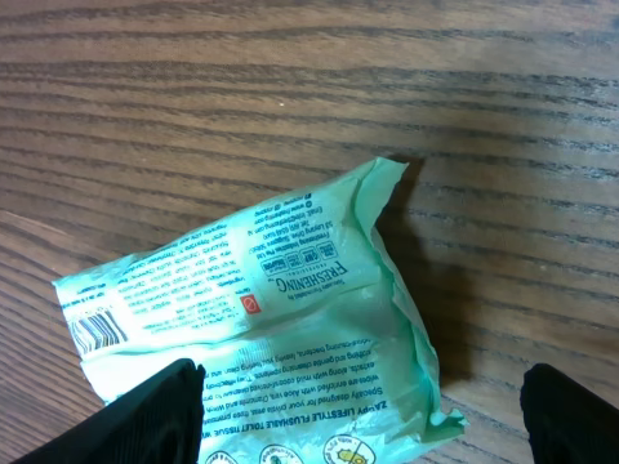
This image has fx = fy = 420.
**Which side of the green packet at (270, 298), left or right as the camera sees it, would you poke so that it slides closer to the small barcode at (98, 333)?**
Right

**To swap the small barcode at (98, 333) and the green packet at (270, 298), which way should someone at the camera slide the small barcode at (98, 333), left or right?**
Right

